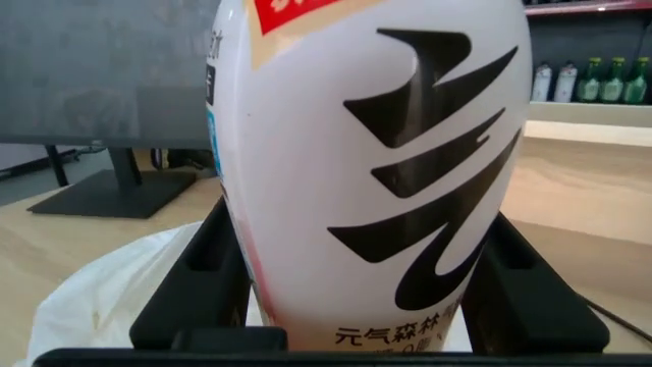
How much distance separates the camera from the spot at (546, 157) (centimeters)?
47.2 centimeters
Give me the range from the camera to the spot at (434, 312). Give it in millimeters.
79 millimeters
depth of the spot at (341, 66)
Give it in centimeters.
5.1 centimeters
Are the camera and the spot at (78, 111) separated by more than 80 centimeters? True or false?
False
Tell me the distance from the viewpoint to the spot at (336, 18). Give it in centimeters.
5.1 centimeters
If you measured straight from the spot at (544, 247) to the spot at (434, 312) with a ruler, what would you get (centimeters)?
46.4 centimeters
